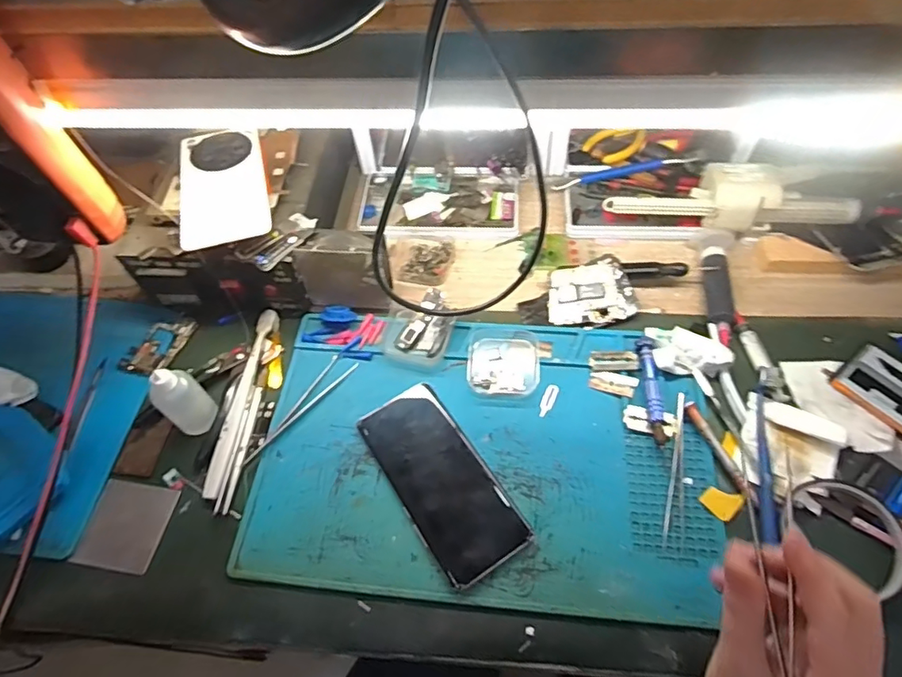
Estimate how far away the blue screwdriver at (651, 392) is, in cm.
47.2
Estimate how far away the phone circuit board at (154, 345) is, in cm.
54.1
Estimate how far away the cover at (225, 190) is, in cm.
50.5
